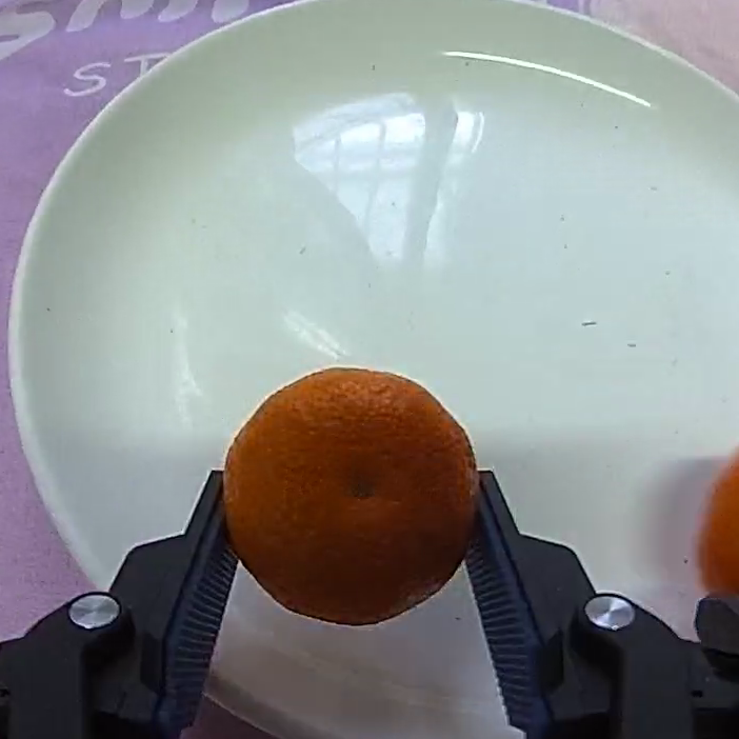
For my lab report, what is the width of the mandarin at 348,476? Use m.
0.04

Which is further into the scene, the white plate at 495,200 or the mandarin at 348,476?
white plate

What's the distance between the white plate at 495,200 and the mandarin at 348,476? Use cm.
13

